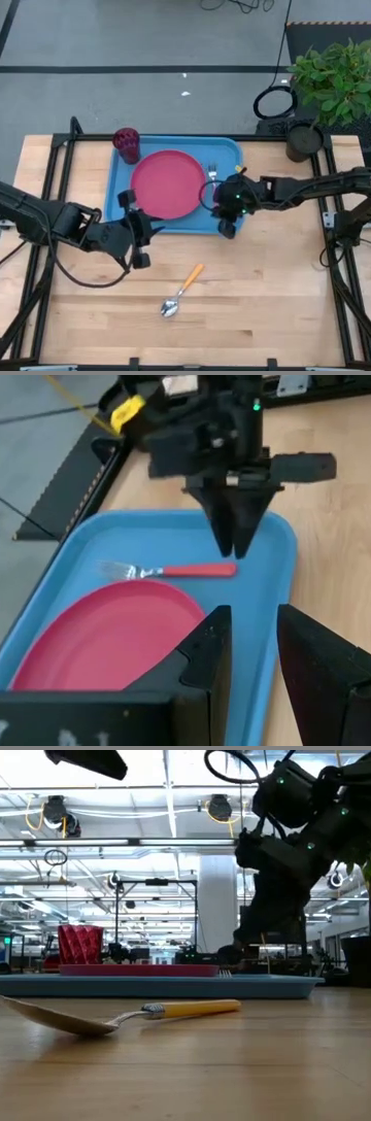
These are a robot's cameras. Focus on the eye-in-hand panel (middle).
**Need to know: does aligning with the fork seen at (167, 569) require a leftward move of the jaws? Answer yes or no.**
Yes.

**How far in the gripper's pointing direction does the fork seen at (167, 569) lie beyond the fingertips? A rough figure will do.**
12 inches.

